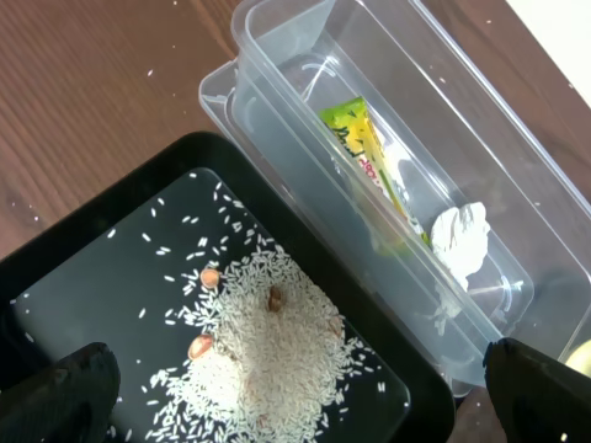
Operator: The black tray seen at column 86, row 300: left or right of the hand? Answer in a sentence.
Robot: Aligning the TCP with the black tray seen at column 86, row 300 requires a shift to the left.
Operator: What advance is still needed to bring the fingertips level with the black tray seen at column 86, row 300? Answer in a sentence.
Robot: Moving straight along its axis, the tool tip reaches the level of the black tray seen at column 86, row 300 after 14.1 cm.
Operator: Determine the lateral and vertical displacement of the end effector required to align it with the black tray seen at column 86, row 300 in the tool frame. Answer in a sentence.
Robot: The sideways and vertical offset from the gripper's axis to the black tray seen at column 86, row 300 is 14.0 cm to the left and 8.7 cm down.
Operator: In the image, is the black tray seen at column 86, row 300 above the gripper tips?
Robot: Yes.
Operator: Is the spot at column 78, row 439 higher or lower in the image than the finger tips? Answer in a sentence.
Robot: The spot at column 78, row 439 is lower in the image.
